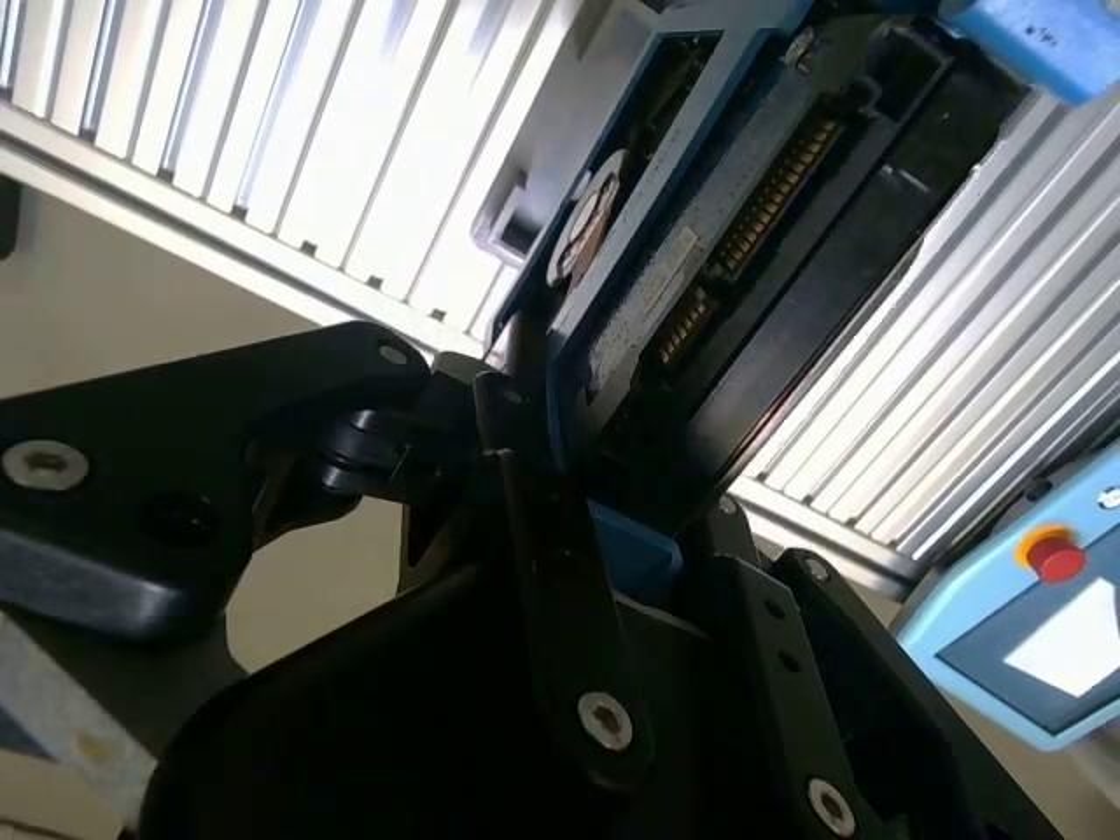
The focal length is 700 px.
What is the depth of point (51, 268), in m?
1.225
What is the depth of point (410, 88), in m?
0.348
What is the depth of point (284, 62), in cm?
34.3
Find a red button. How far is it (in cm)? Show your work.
Location: (1056, 559)
Endpoints: (1041, 539), (1073, 578)
Size in pixels = sqrt((1073 - 1041)^2 + (578 - 539)^2) = 50 px
True size: about 3.0 cm
Depth = focal length * true size / size in pixels = 700 * 3.0 / 50 = 42.0 cm
